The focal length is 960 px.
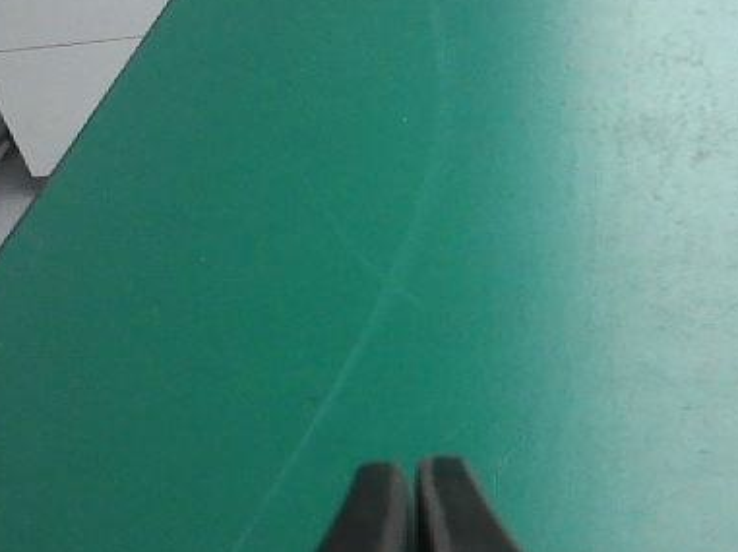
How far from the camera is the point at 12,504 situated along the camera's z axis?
1.146 ft

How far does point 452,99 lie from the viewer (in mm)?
492

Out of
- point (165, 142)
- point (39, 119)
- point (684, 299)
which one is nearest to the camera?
point (684, 299)

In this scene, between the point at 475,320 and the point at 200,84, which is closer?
the point at 475,320

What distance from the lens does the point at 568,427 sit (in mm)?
330

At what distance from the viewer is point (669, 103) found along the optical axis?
45.8 cm

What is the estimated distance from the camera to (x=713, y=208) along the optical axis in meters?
0.399

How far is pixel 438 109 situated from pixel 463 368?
0.178 m

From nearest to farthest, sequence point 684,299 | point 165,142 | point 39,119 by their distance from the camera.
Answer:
point 684,299 → point 165,142 → point 39,119

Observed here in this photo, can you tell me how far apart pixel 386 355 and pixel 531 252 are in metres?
0.079

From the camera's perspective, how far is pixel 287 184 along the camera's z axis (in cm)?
46.3

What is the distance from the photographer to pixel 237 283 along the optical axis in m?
0.416

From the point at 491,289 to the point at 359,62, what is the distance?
20.3 centimetres

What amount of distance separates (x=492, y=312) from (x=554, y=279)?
0.030 m

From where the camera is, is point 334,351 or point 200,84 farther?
point 200,84

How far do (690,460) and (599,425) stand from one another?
0.032m

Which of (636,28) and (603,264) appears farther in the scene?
(636,28)

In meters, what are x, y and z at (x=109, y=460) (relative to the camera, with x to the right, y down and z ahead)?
(-0.095, 0.068, 0.356)

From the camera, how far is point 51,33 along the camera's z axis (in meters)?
1.912

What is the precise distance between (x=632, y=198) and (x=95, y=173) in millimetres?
270

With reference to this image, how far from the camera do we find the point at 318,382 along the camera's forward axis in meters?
0.365

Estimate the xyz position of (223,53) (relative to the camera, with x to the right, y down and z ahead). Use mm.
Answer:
(-86, -132, 572)

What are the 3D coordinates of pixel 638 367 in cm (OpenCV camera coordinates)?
(9.7, 3.3, 34.4)
